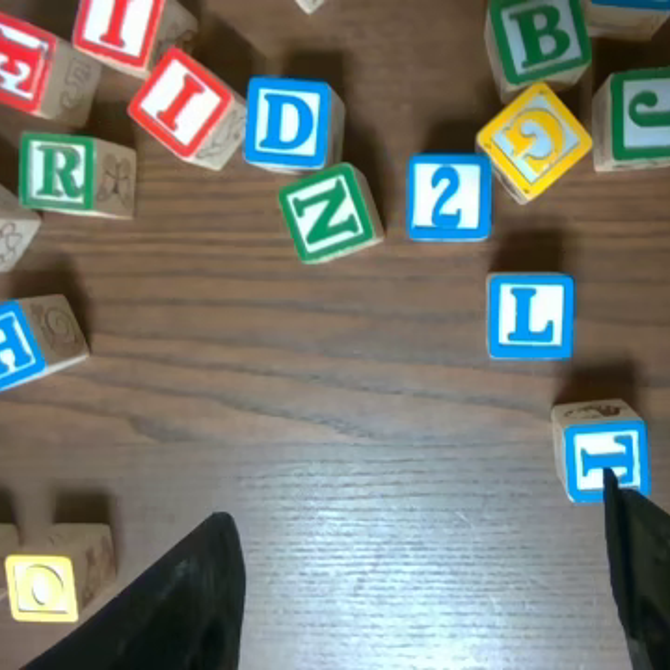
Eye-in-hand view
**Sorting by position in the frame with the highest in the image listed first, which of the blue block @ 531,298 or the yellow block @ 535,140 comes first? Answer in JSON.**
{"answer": "the yellow block"}

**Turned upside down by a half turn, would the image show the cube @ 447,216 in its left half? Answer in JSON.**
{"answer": "yes"}

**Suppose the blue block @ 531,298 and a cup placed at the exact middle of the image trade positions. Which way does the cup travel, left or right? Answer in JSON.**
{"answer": "right"}

